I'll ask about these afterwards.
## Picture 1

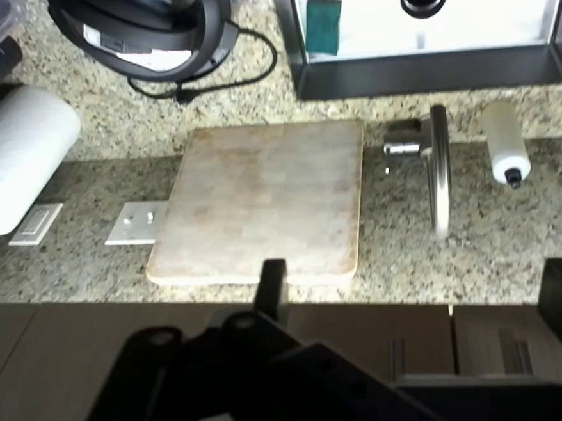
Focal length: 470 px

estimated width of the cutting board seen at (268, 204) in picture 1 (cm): 38
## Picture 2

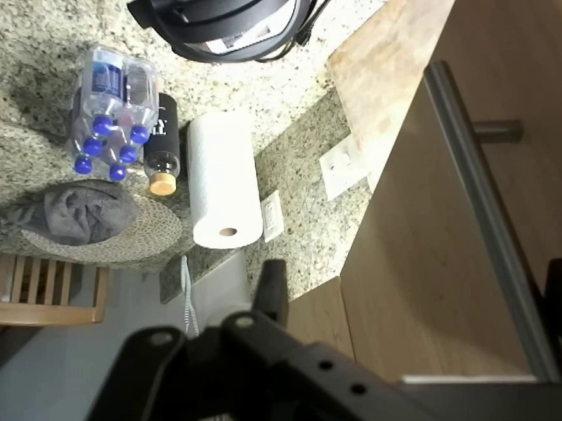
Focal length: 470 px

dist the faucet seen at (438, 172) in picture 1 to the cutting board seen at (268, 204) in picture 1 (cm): 36
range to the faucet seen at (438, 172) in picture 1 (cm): 65
